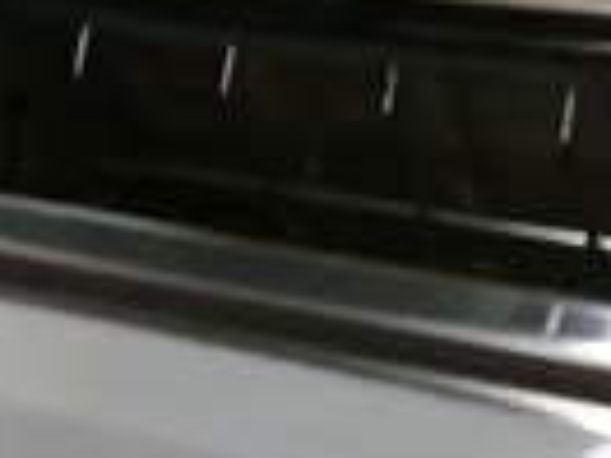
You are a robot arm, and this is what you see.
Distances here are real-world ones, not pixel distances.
Question: How far is it from the point at (x=238, y=335) over to the point at (x=131, y=76)?
Answer: 6.5cm

Question: For the point at (x=81, y=90) and the point at (x=57, y=210), how much farther from the camera is the first?
Answer: 3.8cm

Question: What's the depth to the point at (x=238, y=335)?
Answer: 15.5cm

Question: Where along the depth axis is the point at (x=506, y=344), counting from the camera?
Answer: 14.4cm

Question: Of the two, the point at (x=131, y=76) and the point at (x=159, y=451), which is closest to the camera?
Answer: The point at (x=159, y=451)

Question: 40cm: is the point at (x=312, y=30) farther than that from the camera?
Answer: No

Question: Determine the distance from the point at (x=159, y=451) to the point at (x=506, y=344).
Answer: 3.9cm

